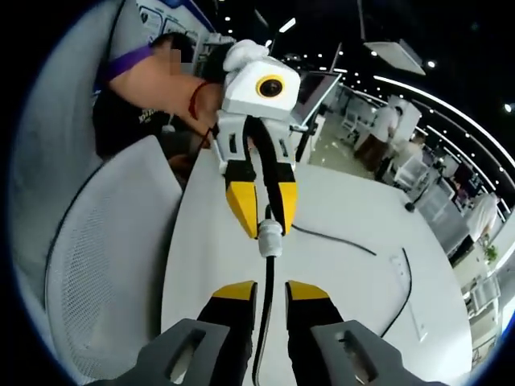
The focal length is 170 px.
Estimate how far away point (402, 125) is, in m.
2.315
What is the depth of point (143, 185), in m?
0.265
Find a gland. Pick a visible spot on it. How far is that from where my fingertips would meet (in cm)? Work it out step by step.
Where the fingertips would meet: pixel (270, 278), depth ≈ 12.5 cm
Gland: pixel (271, 236), depth ≈ 12.8 cm
Ahead = object depth − fingertip depth = 12.8 − 12.5 = 0.3 cm
Right of the fingertips ≈ 0.1 cm
Down from the fingertips ≈ -3.4 cm
Distance = √(ahead² + right² + down²) = √(0.3² + 0.1² + (-3.4)²) = 3.4 cm
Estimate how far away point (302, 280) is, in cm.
30.2
